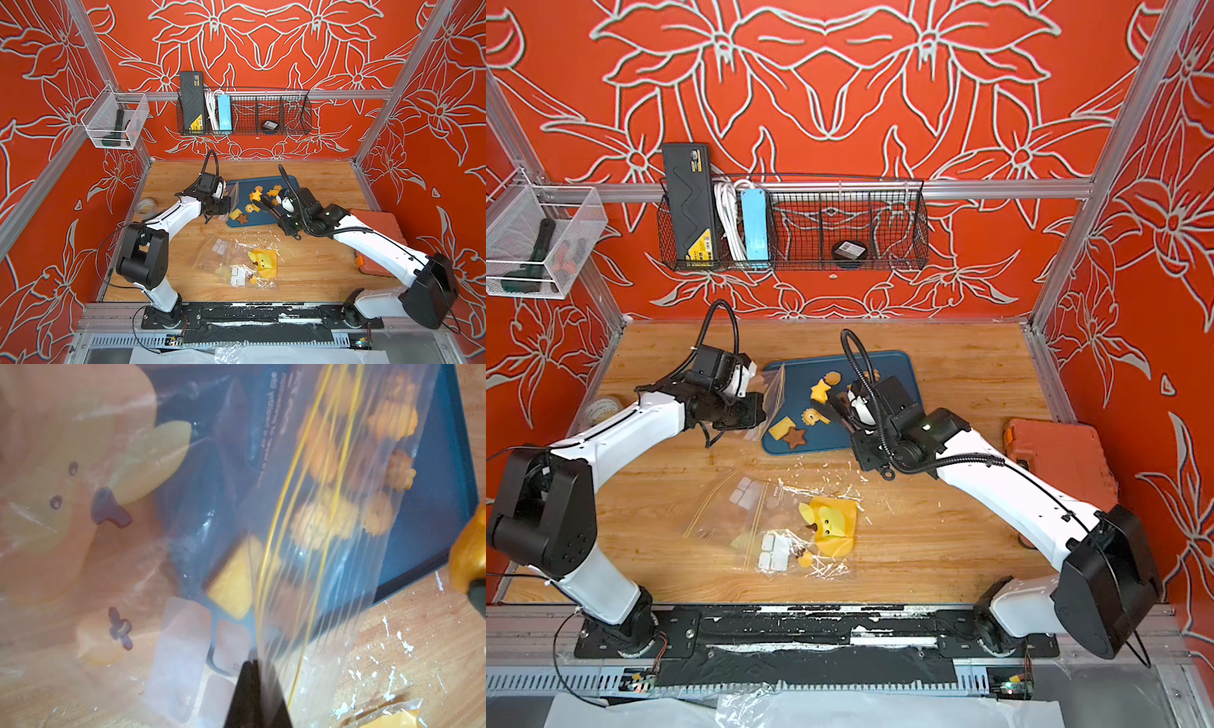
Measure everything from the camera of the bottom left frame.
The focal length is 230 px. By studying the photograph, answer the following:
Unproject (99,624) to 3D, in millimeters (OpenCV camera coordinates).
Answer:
(-93, 48, 159)

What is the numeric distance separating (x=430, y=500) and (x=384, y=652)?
0.177 meters

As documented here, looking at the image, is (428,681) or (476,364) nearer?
(428,681)

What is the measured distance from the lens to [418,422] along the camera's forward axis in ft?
0.832

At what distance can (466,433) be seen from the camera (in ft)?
0.901

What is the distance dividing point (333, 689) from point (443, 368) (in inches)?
15.31

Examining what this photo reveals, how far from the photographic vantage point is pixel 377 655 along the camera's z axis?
23.6cm

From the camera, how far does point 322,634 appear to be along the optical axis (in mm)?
213

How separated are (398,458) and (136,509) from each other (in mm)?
259

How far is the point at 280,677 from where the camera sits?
0.652ft

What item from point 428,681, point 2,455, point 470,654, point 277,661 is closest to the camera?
point 2,455

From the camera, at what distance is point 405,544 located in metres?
0.245

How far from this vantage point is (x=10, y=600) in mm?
146

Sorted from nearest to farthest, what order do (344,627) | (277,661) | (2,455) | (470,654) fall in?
(2,455) → (277,661) → (344,627) → (470,654)

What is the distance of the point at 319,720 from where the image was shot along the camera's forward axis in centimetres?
21.2

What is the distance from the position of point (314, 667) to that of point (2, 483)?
0.256 metres

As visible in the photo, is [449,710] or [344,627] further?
[449,710]

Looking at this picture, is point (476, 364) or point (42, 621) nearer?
point (42, 621)

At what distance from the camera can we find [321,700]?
0.213 m

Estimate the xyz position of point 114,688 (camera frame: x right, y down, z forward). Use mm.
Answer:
(-84, 89, 162)

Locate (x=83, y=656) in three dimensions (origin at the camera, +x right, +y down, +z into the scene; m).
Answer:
(-0.101, 0.066, 0.157)

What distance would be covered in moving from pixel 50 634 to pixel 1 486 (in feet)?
0.282

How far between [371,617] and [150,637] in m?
0.210
